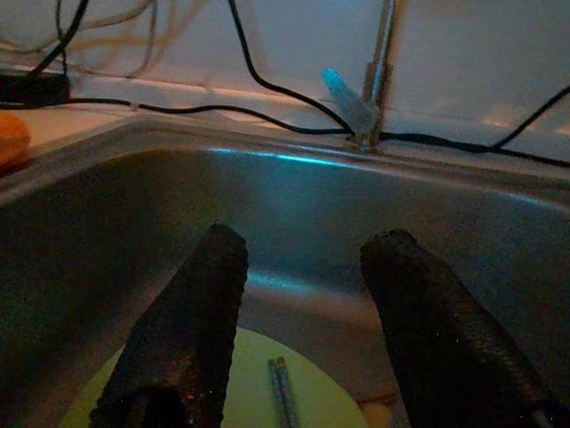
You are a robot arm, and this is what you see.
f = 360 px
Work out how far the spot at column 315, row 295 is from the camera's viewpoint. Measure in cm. 39.5 cm
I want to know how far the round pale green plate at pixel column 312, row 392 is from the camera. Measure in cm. 30.2 cm
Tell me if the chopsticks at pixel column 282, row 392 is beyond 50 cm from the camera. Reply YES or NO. NO
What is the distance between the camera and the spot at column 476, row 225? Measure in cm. 33.4 cm
